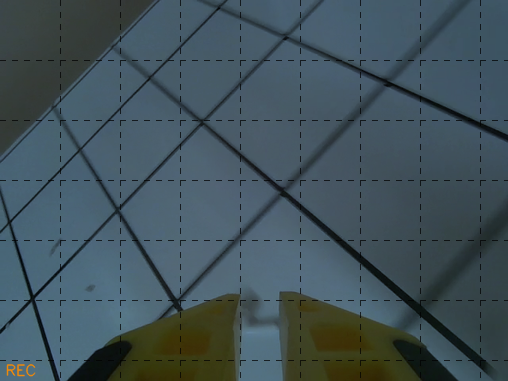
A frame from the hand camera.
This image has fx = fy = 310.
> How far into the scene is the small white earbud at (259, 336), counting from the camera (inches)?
6.9
